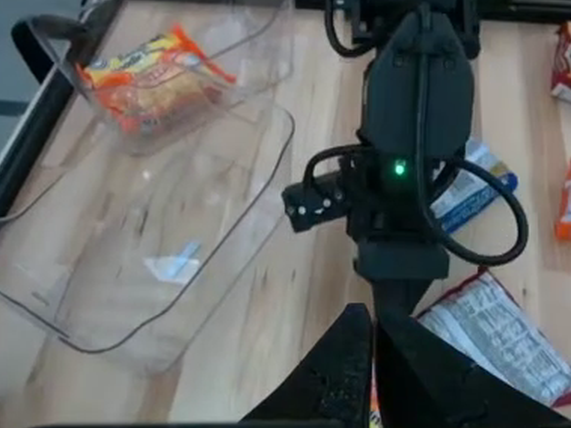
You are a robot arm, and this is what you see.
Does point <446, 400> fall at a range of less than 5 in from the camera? Yes.
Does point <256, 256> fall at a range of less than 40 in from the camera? Yes.
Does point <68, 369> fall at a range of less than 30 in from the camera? Yes.
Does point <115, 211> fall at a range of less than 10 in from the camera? No.
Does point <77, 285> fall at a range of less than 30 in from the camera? Yes.
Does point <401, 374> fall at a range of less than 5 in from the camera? Yes.
